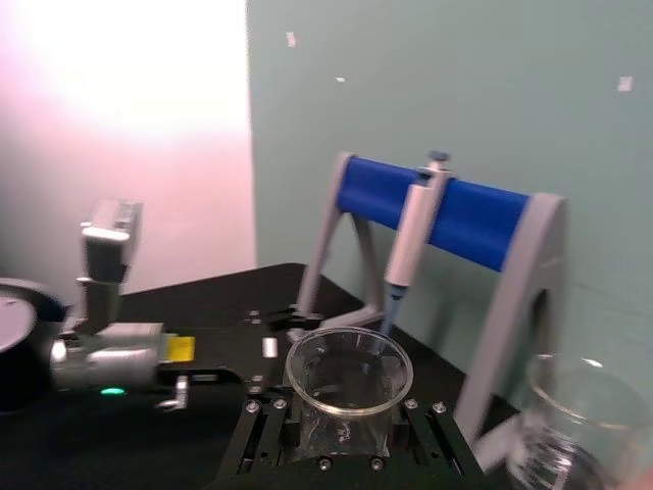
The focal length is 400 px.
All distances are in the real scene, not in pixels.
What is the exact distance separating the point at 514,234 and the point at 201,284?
1.897 ft

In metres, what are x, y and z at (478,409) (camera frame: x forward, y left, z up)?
(0.347, -0.134, -0.143)

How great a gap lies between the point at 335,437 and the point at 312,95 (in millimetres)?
706

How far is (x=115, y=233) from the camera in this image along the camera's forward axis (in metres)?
0.23

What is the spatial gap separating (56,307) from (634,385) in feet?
1.73

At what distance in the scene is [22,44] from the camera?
2.562 feet

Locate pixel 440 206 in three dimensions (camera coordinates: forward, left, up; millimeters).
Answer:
(398, -115, 38)

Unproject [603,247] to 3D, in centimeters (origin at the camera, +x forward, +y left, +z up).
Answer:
(36.9, -25.9, -0.2)

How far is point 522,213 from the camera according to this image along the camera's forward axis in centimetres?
33.2

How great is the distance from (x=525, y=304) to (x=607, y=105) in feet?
0.62

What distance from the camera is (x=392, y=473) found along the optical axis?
0.11 meters

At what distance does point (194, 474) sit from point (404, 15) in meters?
0.59

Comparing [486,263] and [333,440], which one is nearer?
[333,440]

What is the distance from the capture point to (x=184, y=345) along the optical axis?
34.5 centimetres

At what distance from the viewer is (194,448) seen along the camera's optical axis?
405 mm

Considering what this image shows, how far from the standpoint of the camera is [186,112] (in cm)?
95.4

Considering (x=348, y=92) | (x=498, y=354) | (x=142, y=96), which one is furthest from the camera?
(x=142, y=96)

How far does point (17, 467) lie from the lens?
0.38 m

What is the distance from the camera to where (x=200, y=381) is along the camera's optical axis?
0.34m

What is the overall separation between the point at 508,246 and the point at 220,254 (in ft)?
2.94

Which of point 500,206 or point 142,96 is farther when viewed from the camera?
point 142,96

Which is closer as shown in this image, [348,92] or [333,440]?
[333,440]

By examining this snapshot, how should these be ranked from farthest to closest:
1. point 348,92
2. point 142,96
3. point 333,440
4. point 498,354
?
point 142,96 → point 348,92 → point 498,354 → point 333,440
